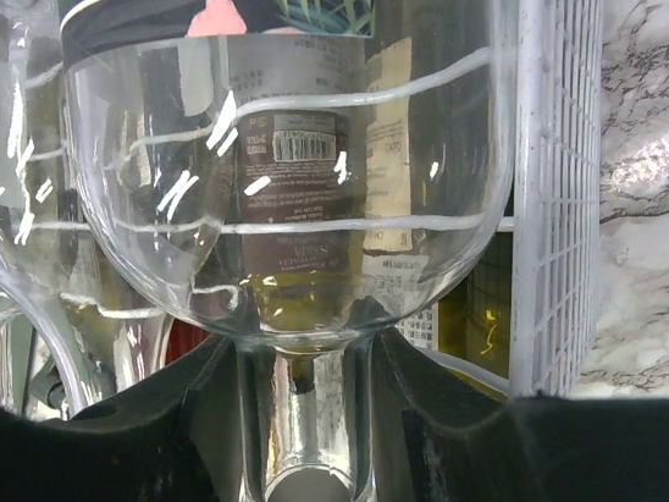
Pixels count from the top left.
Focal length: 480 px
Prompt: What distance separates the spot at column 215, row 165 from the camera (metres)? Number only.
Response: 0.082

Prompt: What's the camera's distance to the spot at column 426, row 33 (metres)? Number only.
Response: 0.076

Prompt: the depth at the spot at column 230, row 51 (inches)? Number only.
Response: 2.9

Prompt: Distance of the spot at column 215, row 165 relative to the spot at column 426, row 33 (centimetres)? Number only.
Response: 4.1

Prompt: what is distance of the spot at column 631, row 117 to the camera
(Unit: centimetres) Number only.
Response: 20.4

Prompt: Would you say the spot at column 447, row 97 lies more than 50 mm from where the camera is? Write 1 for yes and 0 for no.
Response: 1

